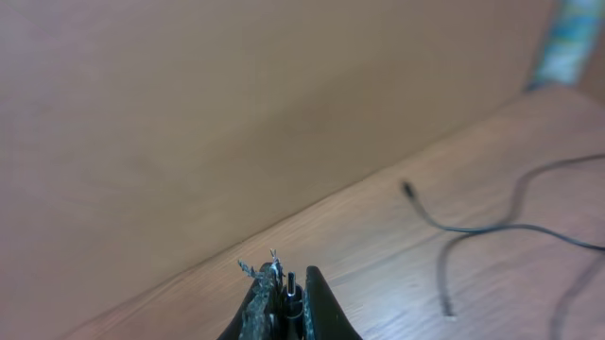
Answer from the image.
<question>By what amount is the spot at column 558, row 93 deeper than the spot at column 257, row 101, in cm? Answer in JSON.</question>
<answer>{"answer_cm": 17}</answer>
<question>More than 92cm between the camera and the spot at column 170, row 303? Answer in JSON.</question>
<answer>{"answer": false}</answer>
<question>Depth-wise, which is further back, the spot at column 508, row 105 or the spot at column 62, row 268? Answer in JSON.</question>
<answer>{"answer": "spot at column 508, row 105"}</answer>
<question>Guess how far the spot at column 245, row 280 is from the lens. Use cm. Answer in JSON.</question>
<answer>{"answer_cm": 61}</answer>
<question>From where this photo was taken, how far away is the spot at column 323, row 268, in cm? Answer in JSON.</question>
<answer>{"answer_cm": 57}</answer>
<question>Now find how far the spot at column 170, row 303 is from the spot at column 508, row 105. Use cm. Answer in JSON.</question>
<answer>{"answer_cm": 81}</answer>
